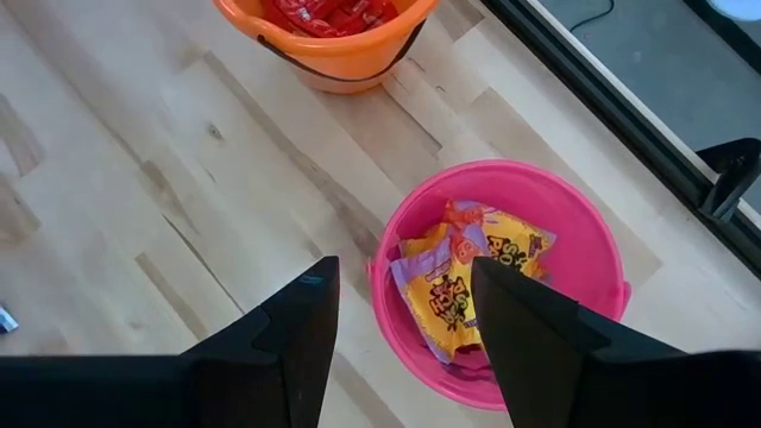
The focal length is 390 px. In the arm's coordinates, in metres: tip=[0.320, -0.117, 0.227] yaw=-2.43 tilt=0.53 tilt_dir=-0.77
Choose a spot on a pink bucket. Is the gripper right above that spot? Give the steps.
Pink bucket: pixel (508, 184)
Going straight down, the gripper lands at: (406, 276)
Error right in the picture ≈ 0.067 m
Error up in the picture ≈ 0.060 m
Picture right, in the arm's axes = (cos(yaw), sin(yaw)) = (cos(-2.43), sin(-2.43)) = (-0.757, -0.653)
Picture up, in the arm's axes = (-sin(yaw), cos(yaw)) = (0.653, -0.757)
Move = error right × picture right + error up × picture up = 0.067 × (-0.757, -0.653) + 0.060 × (0.653, -0.757) = (-0.012, -0.089) m
Target = tip + move = (0.320, -0.117) + (-0.012, -0.089) = (0.308, -0.206) m
Length of the move = √((-0.012)² + (-0.089)²) = 0.090 m
Lined up (within 0.02 m)? 0.090 ≥ 0.02, so no
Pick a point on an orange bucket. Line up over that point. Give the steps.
Orange bucket: pixel (341, 64)
Going straight down, the gripper lands at: (406, 276)
Error right in the picture ≈ -0.040 m
Error up in the picture ≈ 0.131 m
Picture right, in the arm's axes = (cos(yaw), sin(yaw)) = (cos(-2.43), sin(-2.43)) = (-0.757, -0.653)
Picture up, in the arm's axes = (-sin(yaw), cos(yaw)) = (0.653, -0.757)
Move = error right × picture right + error up × picture up = -0.040 × (-0.757, -0.653) + 0.131 × (0.653, -0.757) = (0.116, -0.073) m
Target = tip + move = (0.320, -0.117) + (0.116, -0.073) = (0.436, -0.190) m
Length of the move = √(0.116² + (-0.073)²) = 0.137 m
Lined up to begin with (within 0.02 m)? 0.137 ≥ 0.02, so no
